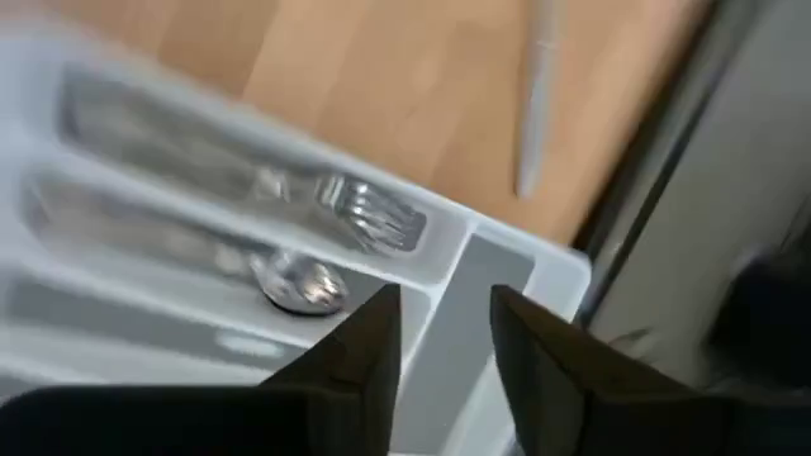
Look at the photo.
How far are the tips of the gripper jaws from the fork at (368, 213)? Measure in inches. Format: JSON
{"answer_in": 6.6}
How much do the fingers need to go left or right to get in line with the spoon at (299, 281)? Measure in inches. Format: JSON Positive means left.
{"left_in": 3.1}
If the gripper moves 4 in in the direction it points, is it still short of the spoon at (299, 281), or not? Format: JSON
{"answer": true}
